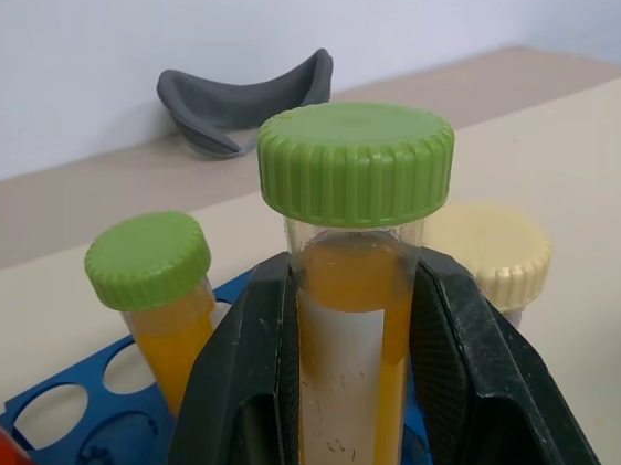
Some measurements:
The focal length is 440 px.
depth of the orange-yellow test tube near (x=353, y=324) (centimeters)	7.9
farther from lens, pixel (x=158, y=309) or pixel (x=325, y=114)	pixel (x=158, y=309)
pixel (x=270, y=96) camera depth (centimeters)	50.1
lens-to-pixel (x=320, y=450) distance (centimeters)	9.6
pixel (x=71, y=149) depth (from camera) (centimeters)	49.1
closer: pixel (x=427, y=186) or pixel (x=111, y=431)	pixel (x=427, y=186)
